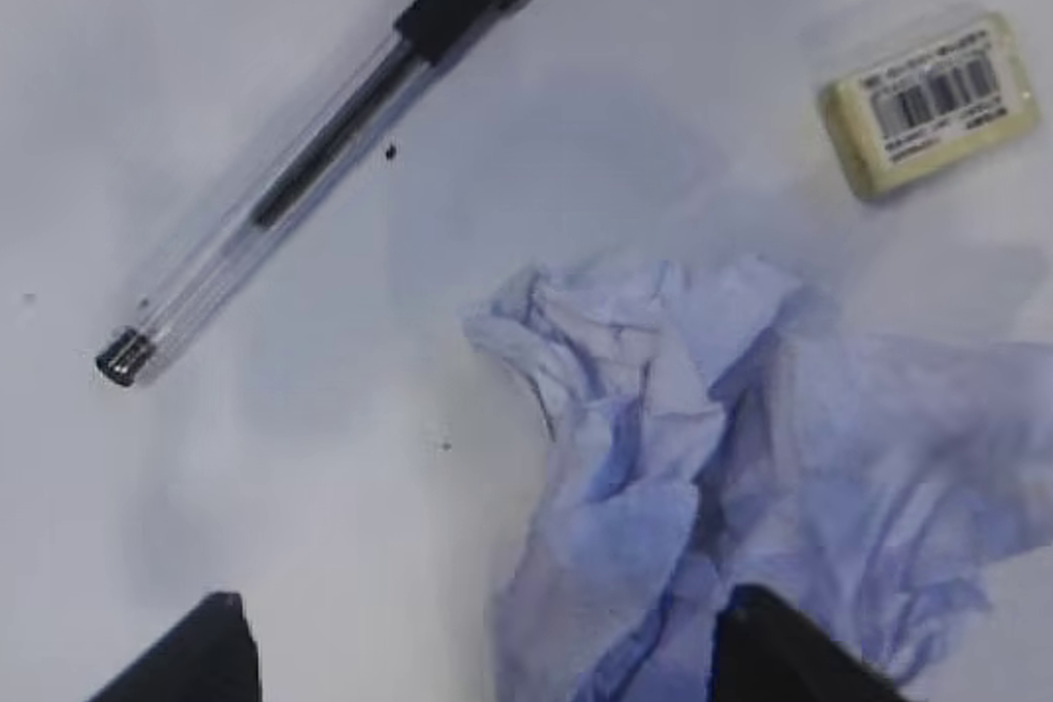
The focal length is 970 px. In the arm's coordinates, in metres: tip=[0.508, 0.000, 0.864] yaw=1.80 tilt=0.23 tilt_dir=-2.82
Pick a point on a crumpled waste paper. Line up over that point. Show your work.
Crumpled waste paper: at (742, 533)
Going straight down, the gripper lands at: (478, 468)
Error right in the image ≈ 0.043 m
Error up in the image ≈ -0.001 m
Image right, in the arm's axes = (cos(yaw), sin(yaw)) = (cos(1.80), sin(1.80)) = (-0.227, 0.974)
Image up, in the arm's axes = (-sin(yaw), cos(yaw)) = (-0.974, -0.227)
Move = error right × image right + error up × image up = 0.043 × (-0.227, 0.974) + (-0.001) × (-0.974, -0.227) = (-0.009, 0.042) m
Goal = tip + move = (0.508, 0.000) + (-0.009, 0.042) = (0.499, 0.042) m
Length of the move = √((-0.009)² + 0.042²) = 0.043 m
Already lined up (within 0.02 m)? 0.043 ≥ 0.02, so no
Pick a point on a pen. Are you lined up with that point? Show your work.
Pen: at (279, 174)
Going straight down, the gripper lands at: (478, 468)
Error right in the image ≈ -0.038 m
Error up in the image ≈ 0.056 m
Image right, in the arm's axes = (cos(yaw), sin(yaw)) = (cos(1.80), sin(1.80)) = (-0.227, 0.974)
Image up, in the arm's axes = (-sin(yaw), cos(yaw)) = (-0.974, -0.227)
Move = error right × image right + error up × image up = -0.038 × (-0.227, 0.974) + 0.056 × (-0.974, -0.227) = (-0.046, -0.050) m
Goal = tip + move = (0.508, 0.000) + (-0.046, -0.050) = (0.462, -0.050) m
Length of the move = √((-0.046)² + (-0.050)²) = 0.068 m
Lined up (within 0.02 m)? 0.068 ≥ 0.02, so no
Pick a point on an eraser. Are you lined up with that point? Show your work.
Eraser: at (929, 101)
Going straight down, the gripper lands at: (478, 468)
Error right in the image ≈ 0.081 m
Error up in the image ≈ 0.069 m
Image right, in the arm's axes = (cos(yaw), sin(yaw)) = (cos(1.80), sin(1.80)) = (-0.227, 0.974)
Image up, in the arm's axes = (-sin(yaw), cos(yaw)) = (-0.974, -0.227)
Move = error right × image right + error up × image up = 0.081 × (-0.227, 0.974) + 0.069 × (-0.974, -0.227) = (-0.086, 0.063) m
Goal = tip + move = (0.508, 0.000) + (-0.086, 0.063) = (0.422, 0.063) m
Length of the move = √((-0.086)² + 0.063²) = 0.107 m
Lined up (within 0.02 m)? 0.107 ≥ 0.02, so no
